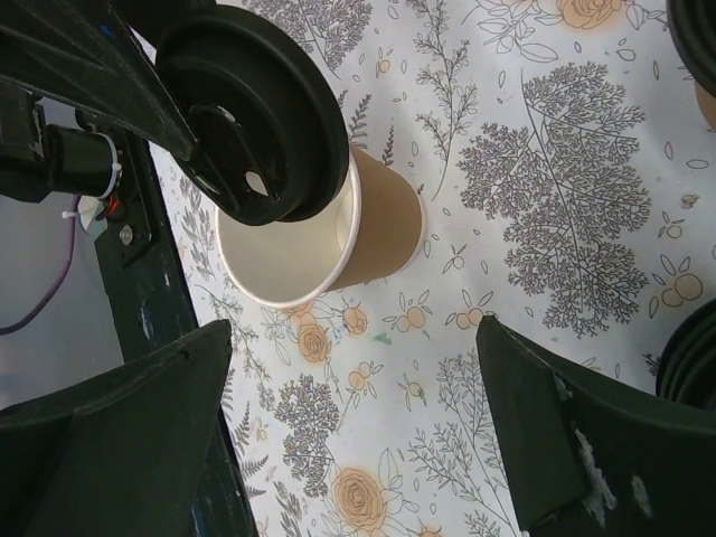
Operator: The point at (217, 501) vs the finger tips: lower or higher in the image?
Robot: In the image, the point at (217, 501) appears lower than the finger tips.
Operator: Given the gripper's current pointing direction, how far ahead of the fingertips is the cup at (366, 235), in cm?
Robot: It's 5.5cm.
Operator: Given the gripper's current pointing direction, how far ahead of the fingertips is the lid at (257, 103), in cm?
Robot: It's 5.6cm.
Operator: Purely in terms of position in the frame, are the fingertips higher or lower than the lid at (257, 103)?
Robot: In the frame, the fingertips appear lower than the lid at (257, 103).
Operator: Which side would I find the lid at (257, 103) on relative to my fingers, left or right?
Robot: That's left.
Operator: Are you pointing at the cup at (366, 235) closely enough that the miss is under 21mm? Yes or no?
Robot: Yes.
